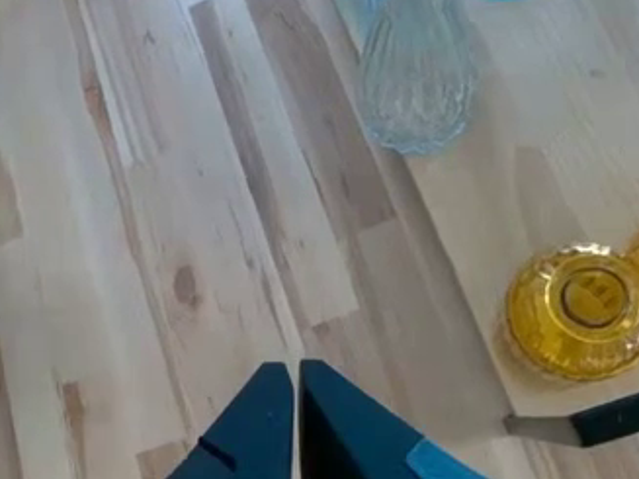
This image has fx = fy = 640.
nearer of the spot at pixel (147, 90) and the spot at pixel (516, 98): spot at pixel (516, 98)
distance from camera to the spot at pixel (45, 464) (mm): 419
distance from camera to the spot at pixel (243, 239) (mm): 447
